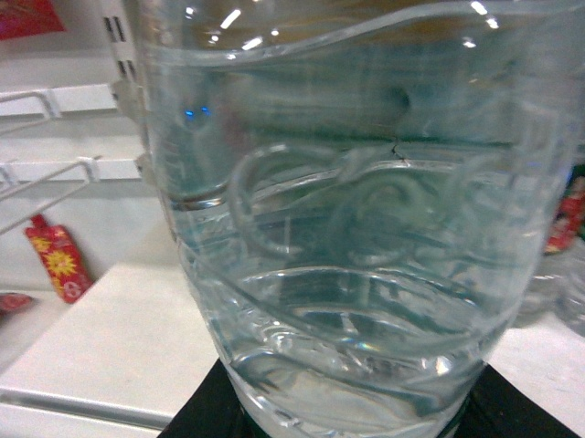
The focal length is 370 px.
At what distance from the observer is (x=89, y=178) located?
51.2cm

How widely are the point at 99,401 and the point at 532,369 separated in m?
0.269

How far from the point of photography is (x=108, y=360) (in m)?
0.261

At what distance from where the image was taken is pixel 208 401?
66mm

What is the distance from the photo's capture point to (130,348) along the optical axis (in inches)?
10.60

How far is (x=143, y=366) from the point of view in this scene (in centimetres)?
25.3

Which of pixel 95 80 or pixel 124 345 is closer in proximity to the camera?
pixel 124 345

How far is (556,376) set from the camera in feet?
0.705

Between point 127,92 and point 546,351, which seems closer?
point 546,351

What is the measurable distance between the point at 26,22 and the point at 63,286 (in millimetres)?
434

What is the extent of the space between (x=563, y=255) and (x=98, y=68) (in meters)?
0.515

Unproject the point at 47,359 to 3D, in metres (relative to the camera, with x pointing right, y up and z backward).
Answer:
(-0.187, -0.098, -0.269)

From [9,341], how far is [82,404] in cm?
51.9

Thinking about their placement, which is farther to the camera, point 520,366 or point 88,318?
point 88,318

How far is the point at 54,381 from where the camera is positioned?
25.0 centimetres

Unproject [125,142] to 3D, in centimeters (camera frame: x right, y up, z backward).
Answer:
(-24.5, 12.0, -51.1)

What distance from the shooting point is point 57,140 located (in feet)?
1.724
